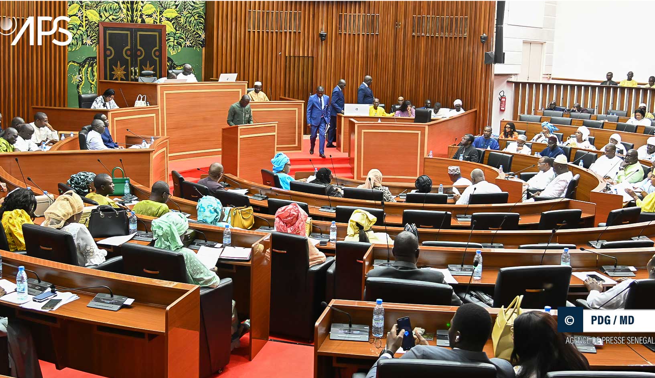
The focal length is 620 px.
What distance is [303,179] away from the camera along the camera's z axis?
906 centimetres

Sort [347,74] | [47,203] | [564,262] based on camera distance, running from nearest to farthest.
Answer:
1. [564,262]
2. [47,203]
3. [347,74]

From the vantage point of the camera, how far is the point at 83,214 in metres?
5.05

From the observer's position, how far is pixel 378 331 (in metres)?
3.22

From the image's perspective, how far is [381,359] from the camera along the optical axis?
2.44m

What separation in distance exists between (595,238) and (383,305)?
3038 millimetres

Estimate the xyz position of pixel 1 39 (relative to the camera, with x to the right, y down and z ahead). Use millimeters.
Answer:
(-5467, -2515, 10412)

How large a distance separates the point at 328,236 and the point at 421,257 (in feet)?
3.73

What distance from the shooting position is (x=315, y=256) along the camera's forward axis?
473 centimetres

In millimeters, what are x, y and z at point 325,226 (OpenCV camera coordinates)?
(-21, 331, 5530)

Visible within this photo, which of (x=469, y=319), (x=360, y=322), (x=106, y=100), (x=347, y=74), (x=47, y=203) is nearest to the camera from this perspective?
(x=469, y=319)

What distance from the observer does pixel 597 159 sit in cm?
990

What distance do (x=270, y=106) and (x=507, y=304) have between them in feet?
27.4

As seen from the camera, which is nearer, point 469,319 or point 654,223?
point 469,319

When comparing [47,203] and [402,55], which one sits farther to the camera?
[402,55]

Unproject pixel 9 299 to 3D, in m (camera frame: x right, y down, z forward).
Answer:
(-1.76, 0.61, 3.43)

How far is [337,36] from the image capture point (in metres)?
13.7

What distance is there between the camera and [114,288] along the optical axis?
3.50m

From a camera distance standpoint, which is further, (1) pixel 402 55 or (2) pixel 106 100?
(1) pixel 402 55

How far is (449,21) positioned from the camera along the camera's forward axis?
14096mm

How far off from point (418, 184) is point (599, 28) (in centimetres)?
1269

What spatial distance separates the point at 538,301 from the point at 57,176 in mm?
5769

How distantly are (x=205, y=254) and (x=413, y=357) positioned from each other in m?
2.21
